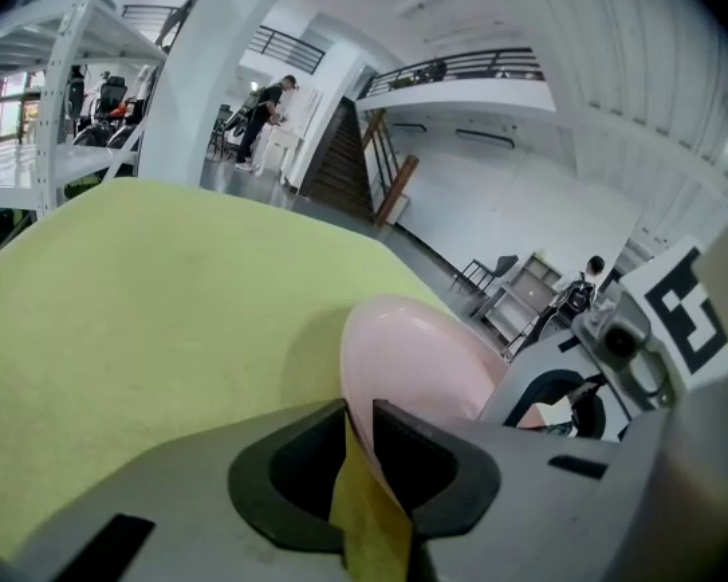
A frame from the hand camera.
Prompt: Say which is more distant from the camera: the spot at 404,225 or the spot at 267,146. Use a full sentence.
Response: In terms of distance to the camera, between the spot at 404,225 and the spot at 267,146 the larger belongs to the spot at 404,225.

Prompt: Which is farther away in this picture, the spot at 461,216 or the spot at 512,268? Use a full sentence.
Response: Depth comparison of the spot at 461,216 and the spot at 512,268: the farther is the spot at 461,216.

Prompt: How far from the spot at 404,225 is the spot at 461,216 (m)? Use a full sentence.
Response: The Euclidean distance from the spot at 461,216 to the spot at 404,225 measures 1.30 meters.

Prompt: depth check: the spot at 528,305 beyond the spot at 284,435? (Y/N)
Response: Y.

